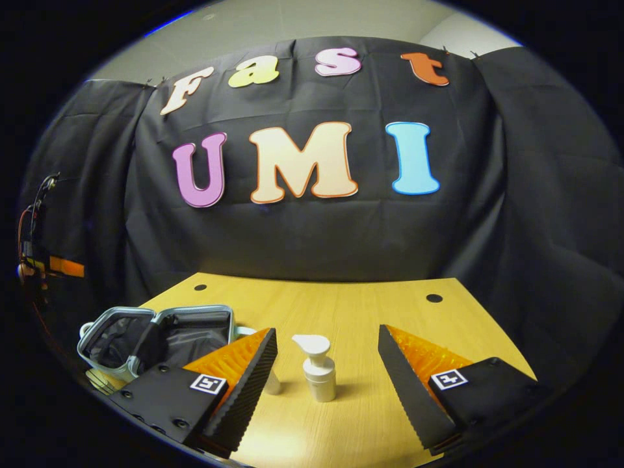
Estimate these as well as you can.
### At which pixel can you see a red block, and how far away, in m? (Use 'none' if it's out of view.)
none

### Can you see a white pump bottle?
yep

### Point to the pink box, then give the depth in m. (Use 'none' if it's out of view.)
none

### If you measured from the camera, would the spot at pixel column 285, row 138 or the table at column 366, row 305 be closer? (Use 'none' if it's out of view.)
That's the table at column 366, row 305.

